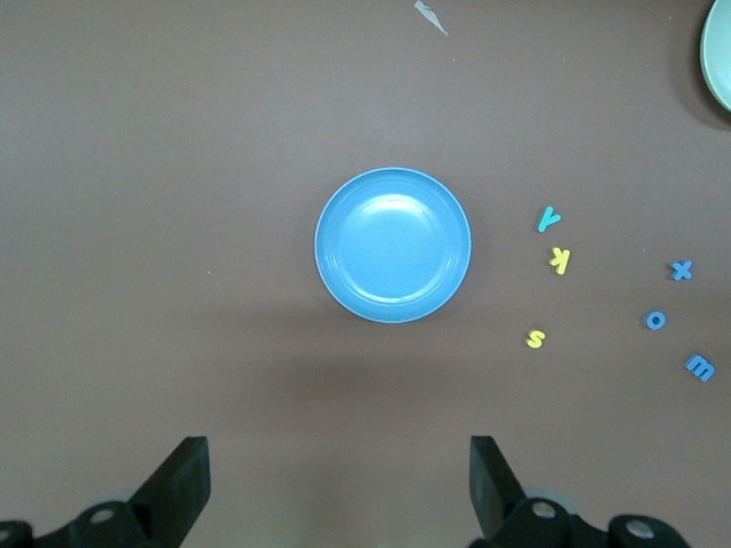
the camera and the spot at pixel 455,381 more than 40 cm apart? Yes or no?
Yes.
Where in the image do you see a blue plate, and how far from the camera (in centimeters)?
391,244, 57.6 cm
Determine whether the spot at pixel 324,394 is positioned at a distance of less than 40 cm from the camera. Yes or no?
No.
